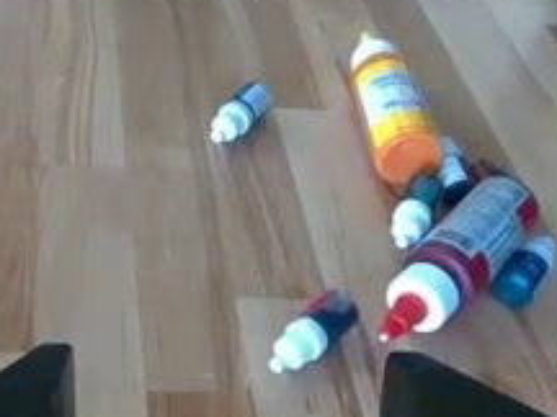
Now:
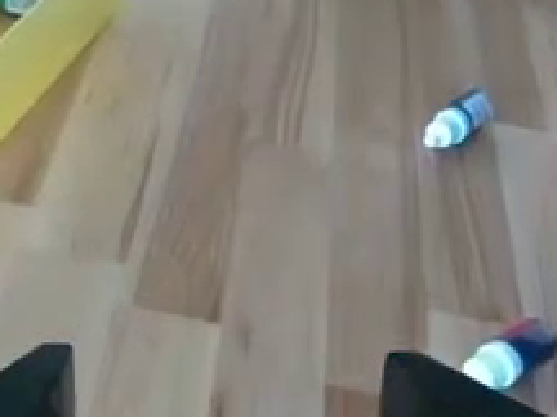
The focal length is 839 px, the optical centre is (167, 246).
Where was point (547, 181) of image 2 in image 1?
[331, 157]
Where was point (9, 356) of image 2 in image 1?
out of view
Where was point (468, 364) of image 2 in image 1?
[276, 343]
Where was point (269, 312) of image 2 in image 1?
[82, 331]
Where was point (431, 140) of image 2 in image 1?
[218, 135]
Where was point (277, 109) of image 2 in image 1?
[66, 129]
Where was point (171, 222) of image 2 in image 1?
out of view
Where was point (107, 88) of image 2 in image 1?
out of view
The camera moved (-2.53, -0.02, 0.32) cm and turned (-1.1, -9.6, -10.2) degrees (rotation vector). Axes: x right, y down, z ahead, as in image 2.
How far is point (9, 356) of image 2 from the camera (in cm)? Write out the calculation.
In image 1: out of view, so can't triangulate
Depth by eye ≈ 32.5 cm
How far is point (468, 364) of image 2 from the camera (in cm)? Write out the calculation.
In image 1: (276, 343)
Lens distortion: small
Without the rotation = (276, 343) rotated by (1.1, 9.6, 10.2) degrees = (404, 361)
Parallax in x = 404 − 468 = -64 px
Pixels from centre = 404 − 167 = 237 px
Depth = (focal length × move right − pixels from centre × move ahead) ÷ parallax = (839 × (-2.53) − 237 × 0.32) ÷ (-64) = (-2122.67 − 75.84) ÷ (-64) = -2198.51 ÷ (-64) = 34.4 cm
